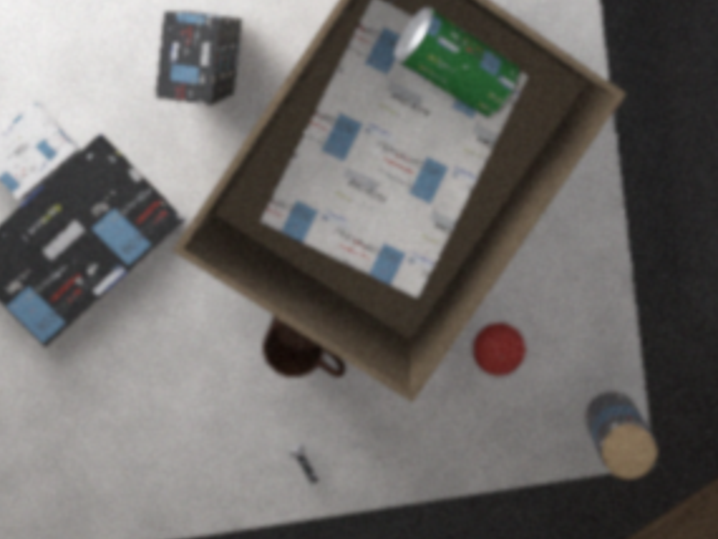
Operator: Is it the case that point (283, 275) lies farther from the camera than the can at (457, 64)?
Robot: yes
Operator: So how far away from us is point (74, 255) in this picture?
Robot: 1.50 m
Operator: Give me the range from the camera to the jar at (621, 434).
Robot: 1.40 m
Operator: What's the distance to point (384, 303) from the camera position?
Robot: 1.52 m
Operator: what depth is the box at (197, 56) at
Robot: 1.30 m
